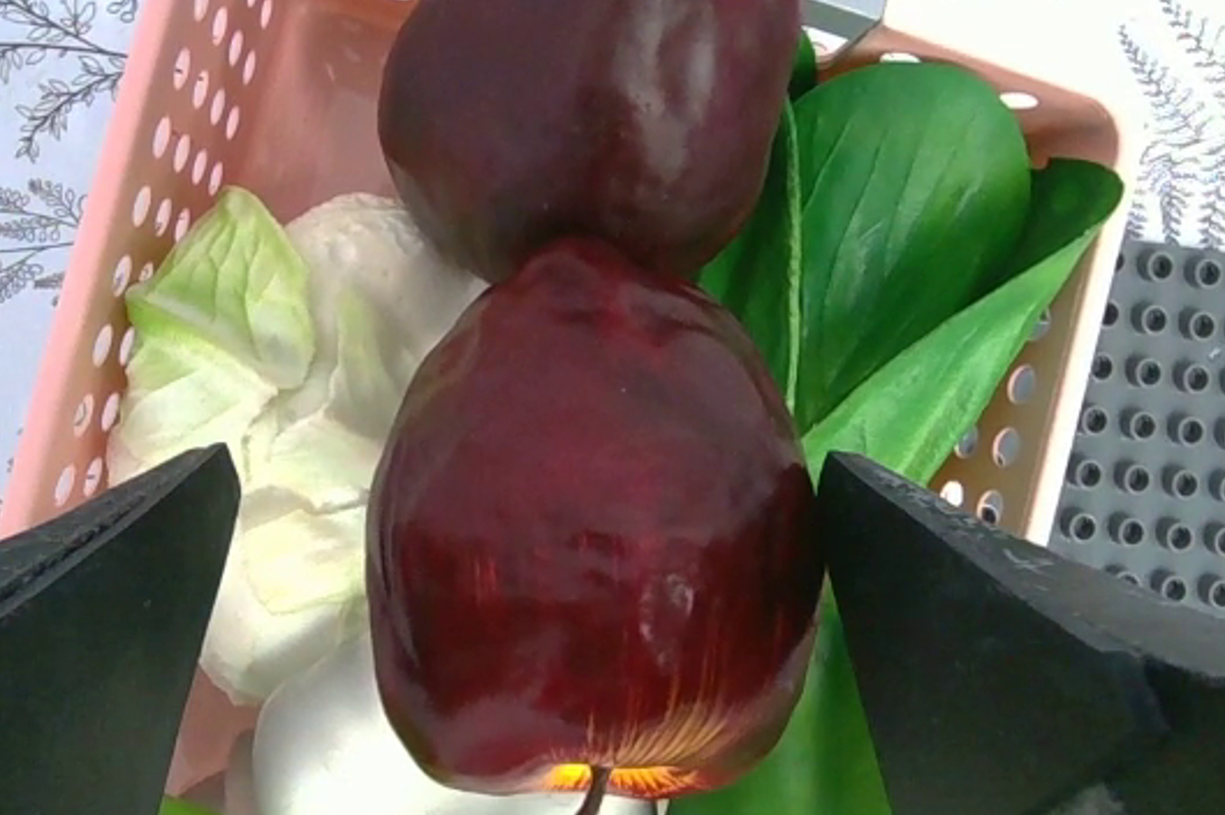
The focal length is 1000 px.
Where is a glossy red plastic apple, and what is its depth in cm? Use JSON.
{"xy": [596, 561], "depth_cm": 11.8}
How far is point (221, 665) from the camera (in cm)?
20.8
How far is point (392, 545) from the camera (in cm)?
12.9
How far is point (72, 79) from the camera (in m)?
0.269
